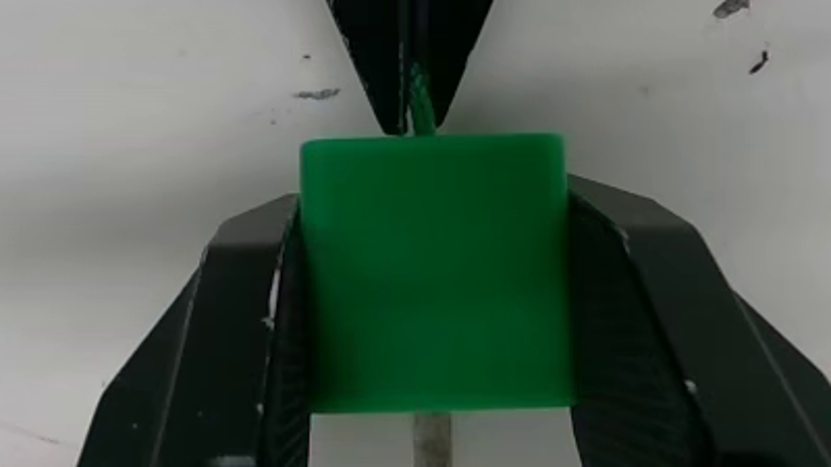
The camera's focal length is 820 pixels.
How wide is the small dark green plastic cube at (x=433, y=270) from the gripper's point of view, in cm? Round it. Something like 3 centimetres.
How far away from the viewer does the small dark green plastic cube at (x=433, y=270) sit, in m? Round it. The small dark green plastic cube at (x=433, y=270) sits about 0.08 metres away.
